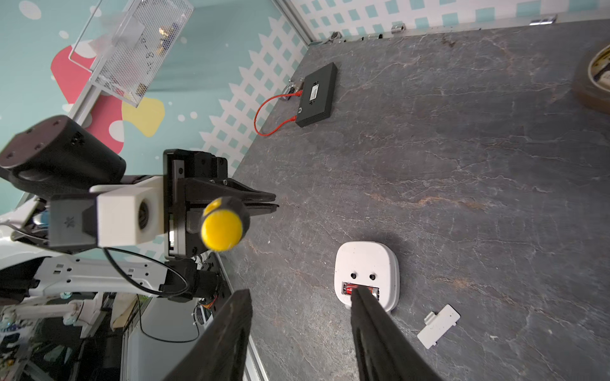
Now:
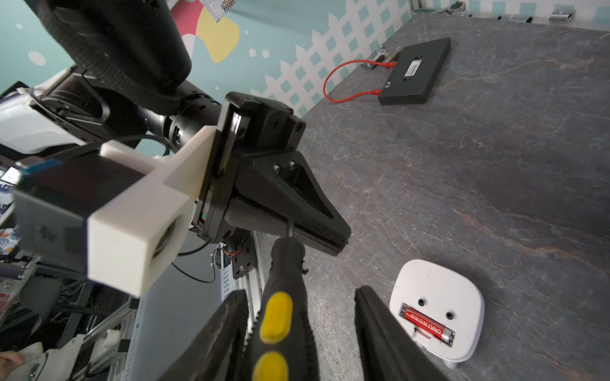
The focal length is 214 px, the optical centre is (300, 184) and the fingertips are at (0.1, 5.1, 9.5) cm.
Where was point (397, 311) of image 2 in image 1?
[340, 291]
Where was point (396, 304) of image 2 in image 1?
[338, 285]
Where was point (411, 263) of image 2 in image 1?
[341, 248]
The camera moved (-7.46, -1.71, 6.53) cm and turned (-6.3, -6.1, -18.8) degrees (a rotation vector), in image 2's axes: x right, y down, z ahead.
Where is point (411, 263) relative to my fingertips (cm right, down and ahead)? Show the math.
In image 1: (341, 248)
Lens distortion: small
Without the rotation = (341, 248) rotated by (6.3, 6.1, 18.8) degrees = (344, 238)
Disparity in x = 344 - 411 = -67 px
Pixels from centre = 344 - 300 = 44 px
Depth = (focal length * move right - pixels from centre * move ahead) / disparity = (214 * (-7.46) - 44 * 6.53) / (-67) = (-1596.44 - 287.32) / (-67) = -1883.76 / (-67) = 28.1 cm
Right of the camera: about 14.6 cm
Down from the camera: about 9.8 cm
From the fingertips = (right, down, depth) - fingertips = (14.6, 9.8, 28.1) - (0.1, 5.1, 9.5) = (14.5, 4.7, 18.6) cm
Between the fingers? no
